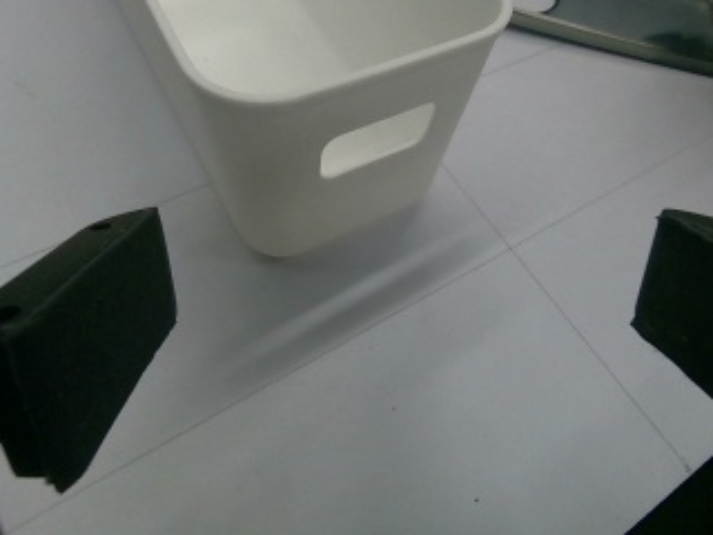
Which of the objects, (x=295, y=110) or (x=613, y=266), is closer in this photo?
(x=295, y=110)

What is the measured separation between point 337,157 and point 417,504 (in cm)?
14.7

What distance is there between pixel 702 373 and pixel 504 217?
0.488 feet

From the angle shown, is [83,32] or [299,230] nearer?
[299,230]

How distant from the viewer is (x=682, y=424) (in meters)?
0.180

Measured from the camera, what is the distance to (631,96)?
0.261 meters

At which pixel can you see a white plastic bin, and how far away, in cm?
(348,123), 13.3 cm

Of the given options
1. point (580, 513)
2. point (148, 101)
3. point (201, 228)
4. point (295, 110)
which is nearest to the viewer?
point (295, 110)

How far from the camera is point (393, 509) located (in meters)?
0.161

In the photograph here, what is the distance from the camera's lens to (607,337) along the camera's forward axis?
19.4cm

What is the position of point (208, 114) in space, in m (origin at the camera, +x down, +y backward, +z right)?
(-0.039, -0.124, -0.037)

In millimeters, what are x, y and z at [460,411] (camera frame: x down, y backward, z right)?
(53, -177, 38)

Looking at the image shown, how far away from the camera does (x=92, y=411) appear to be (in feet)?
0.233

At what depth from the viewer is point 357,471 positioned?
6.50 inches

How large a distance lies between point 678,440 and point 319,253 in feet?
0.515

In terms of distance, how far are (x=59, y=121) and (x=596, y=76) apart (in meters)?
0.278

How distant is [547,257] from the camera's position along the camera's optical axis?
21.0 centimetres

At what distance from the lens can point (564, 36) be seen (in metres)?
0.278
